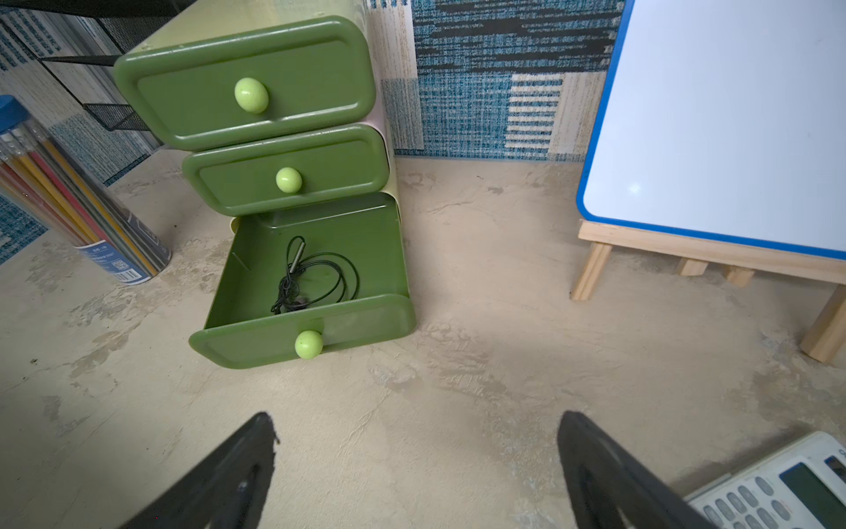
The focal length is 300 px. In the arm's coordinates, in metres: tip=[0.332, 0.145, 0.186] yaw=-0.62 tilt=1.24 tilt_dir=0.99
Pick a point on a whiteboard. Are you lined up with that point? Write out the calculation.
Whiteboard: at (718, 147)
Spot straight below the gripper: (445, 512)
Error right in the picture ≈ 0.214 m
Error up in the picture ≈ 0.175 m
Picture right, in the arm's axes = (cos(yaw), sin(yaw)) = (cos(-0.62), sin(-0.62)) = (0.814, -0.581)
Picture up, in the arm's axes = (-sin(yaw), cos(yaw)) = (0.581, 0.814)
Move = error right × picture right + error up × picture up = 0.214 × (0.814, -0.581) + 0.175 × (0.581, 0.814) = (0.276, 0.018) m
Goal = tip + move = (0.332, 0.145) + (0.276, 0.018) = (0.608, 0.163) m
Distance to move = √(0.276² + 0.018²) = 0.277 m
Lined up (within 0.02 m)? 0.277 ≥ 0.02, so no
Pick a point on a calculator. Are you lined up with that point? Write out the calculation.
Calculator: at (756, 505)
Spot straight below the gripper: (445, 512)
Error right in the picture ≈ 0.199 m
Error up in the picture ≈ 0.001 m
Picture right, in the arm's axes = (cos(yaw), sin(yaw)) = (cos(-0.62), sin(-0.62)) = (0.814, -0.581)
Picture up, in the arm's axes = (-sin(yaw), cos(yaw)) = (0.581, 0.814)
Move = error right × picture right + error up × picture up = 0.199 × (0.814, -0.581) + 0.001 × (0.581, 0.814) = (0.163, -0.115) m
Goal = tip + move = (0.332, 0.145) + (0.163, -0.115) = (0.495, 0.030) m
Distance to move = √(0.163² + (-0.115)²) = 0.199 m
Lined up (within 0.02 m)? 0.199 ≥ 0.02, so no
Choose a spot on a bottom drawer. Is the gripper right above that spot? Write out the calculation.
Bottom drawer: at (248, 337)
Spot straight below the gripper: (445, 512)
Error right in the picture ≈ -0.168 m
Error up in the picture ≈ 0.111 m
Picture right, in the arm's axes = (cos(yaw), sin(yaw)) = (cos(-0.62), sin(-0.62)) = (0.814, -0.581)
Picture up, in the arm's axes = (-sin(yaw), cos(yaw)) = (0.581, 0.814)
Move = error right × picture right + error up × picture up = -0.168 × (0.814, -0.581) + 0.111 × (0.581, 0.814) = (-0.072, 0.188) m
Goal = tip + move = (0.332, 0.145) + (-0.072, 0.188) = (0.260, 0.333) m
Distance to move = √((-0.072)² + 0.188²) = 0.201 m
Lined up (within 0.02 m)? 0.201 ≥ 0.02, so no
